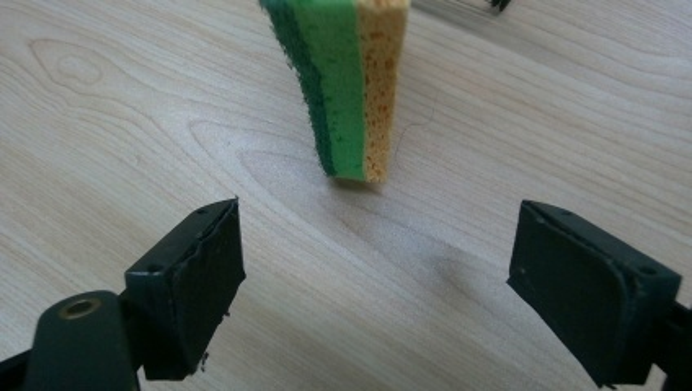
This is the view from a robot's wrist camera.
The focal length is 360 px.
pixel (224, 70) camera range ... 6.4in
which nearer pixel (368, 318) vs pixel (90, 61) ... pixel (368, 318)
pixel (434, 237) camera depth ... 5.4in
